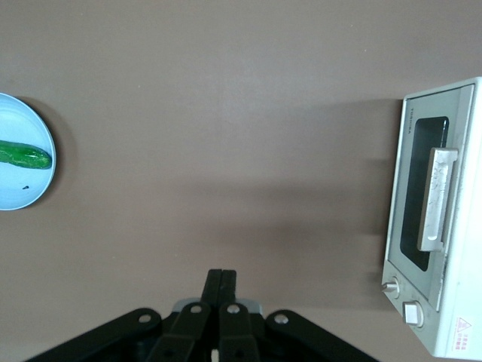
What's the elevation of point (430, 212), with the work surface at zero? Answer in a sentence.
Its height is 0.188 m.

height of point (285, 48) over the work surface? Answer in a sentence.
It's 0.000 m up.

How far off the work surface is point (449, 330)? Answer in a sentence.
Its height is 0.200 m.

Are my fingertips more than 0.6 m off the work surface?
no

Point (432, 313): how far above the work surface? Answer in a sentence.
It's 0.182 m up.

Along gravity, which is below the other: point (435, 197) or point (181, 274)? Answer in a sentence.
Point (181, 274) is lower.

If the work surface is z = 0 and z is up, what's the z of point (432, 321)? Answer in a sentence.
Its height is 0.184 m.

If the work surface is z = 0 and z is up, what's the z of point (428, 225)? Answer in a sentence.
Its height is 0.187 m.

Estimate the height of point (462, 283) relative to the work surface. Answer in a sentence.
It's 0.201 m up.

